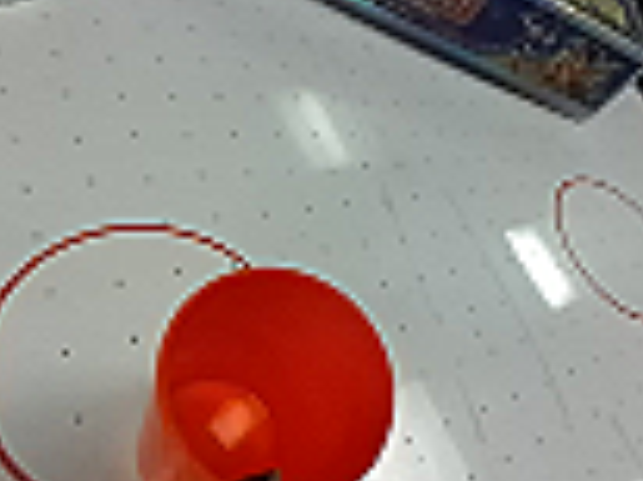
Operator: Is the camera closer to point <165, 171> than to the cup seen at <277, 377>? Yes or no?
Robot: No
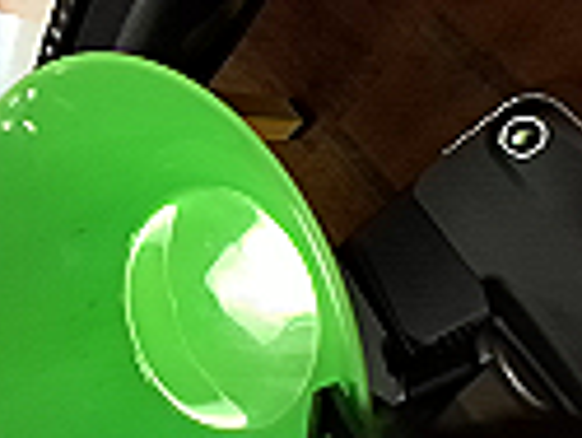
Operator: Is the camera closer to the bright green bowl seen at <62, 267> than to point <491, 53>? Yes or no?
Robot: Yes
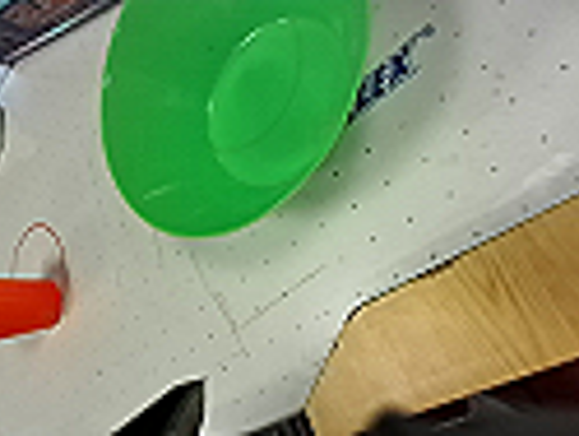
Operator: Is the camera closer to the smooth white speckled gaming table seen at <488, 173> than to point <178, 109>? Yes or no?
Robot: Yes
